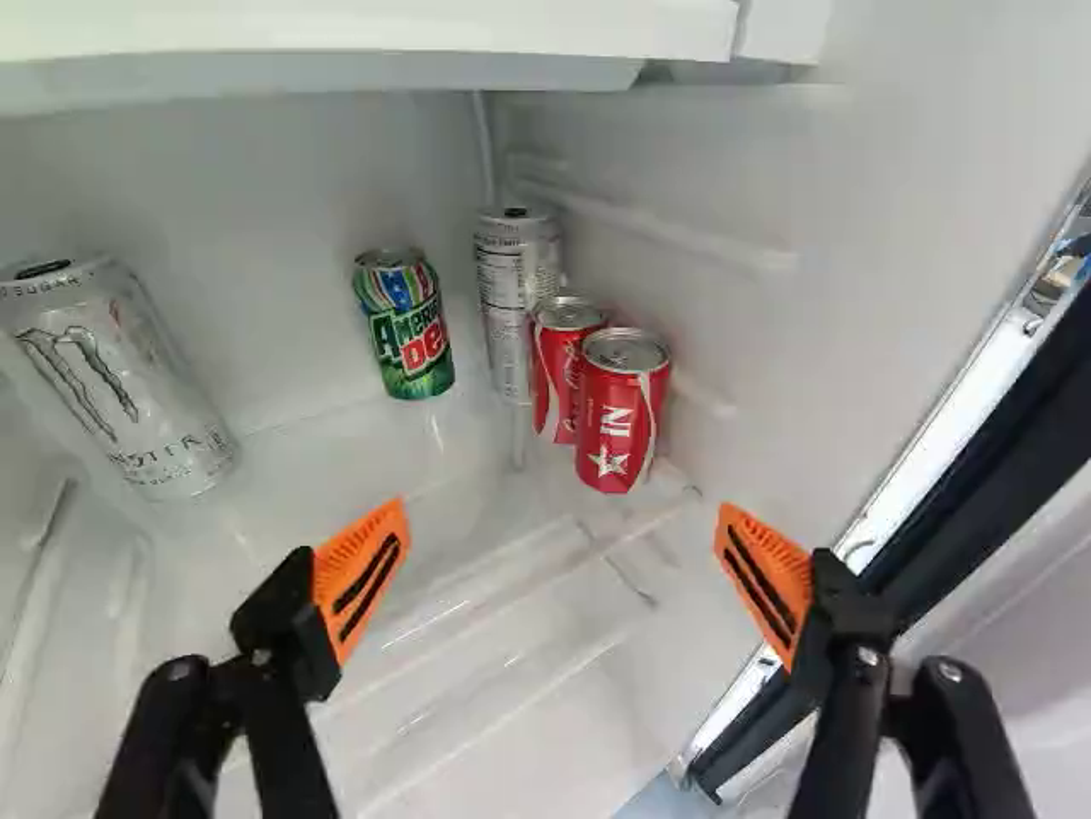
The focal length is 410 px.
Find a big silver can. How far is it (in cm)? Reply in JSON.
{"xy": [118, 379], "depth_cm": 22.3}
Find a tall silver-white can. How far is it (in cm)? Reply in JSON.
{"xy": [517, 294], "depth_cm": 30.1}
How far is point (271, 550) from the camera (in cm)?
39.1
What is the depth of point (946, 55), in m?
0.119
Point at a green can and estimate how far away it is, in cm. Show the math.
Pixel: (406, 325)
Opposite edges: (384, 249), (431, 397)
Size in the image = √((431 − 384)² + (397 − 249)²) = 155 px
Real size ≈ 12.6 cm
Depth = focal length × real size / size in the image = 410 × 12.6 / 155 = 33.3 cm
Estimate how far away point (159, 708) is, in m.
0.091
